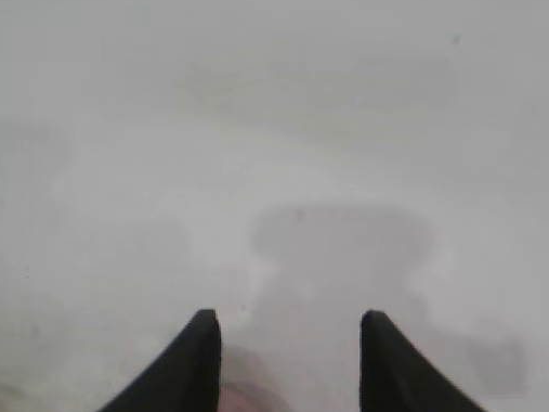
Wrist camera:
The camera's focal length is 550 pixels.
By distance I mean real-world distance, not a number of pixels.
**Question:** From the point at (328,27), how far is the point at (123,282)?
**Answer:** 15.8 centimetres.

**Question:** Please report the distance between the lens and the point at (252,226).
**Answer:** 26.2 centimetres.

**Question:** what depth is the point at (123,282) at
**Answer:** 26.6 centimetres.

**Question:** Work out how far the point at (328,27) is from the camera's viewpoint.
**Answer:** 27.4 centimetres.

**Question:** From this vantage point, how far off is the point at (213,10)?
**Answer:** 28.4 centimetres.

**Question:** What's the straight distance from the point at (213,10) over to the point at (280,370)?
**Answer:** 17.9 centimetres.

**Question:** Where along the depth axis is the point at (140,286), counting from the camera?
**Answer:** 26.5 centimetres.

**Question:** Depth to the point at (354,291), please.
**Answer:** 25.1 centimetres.

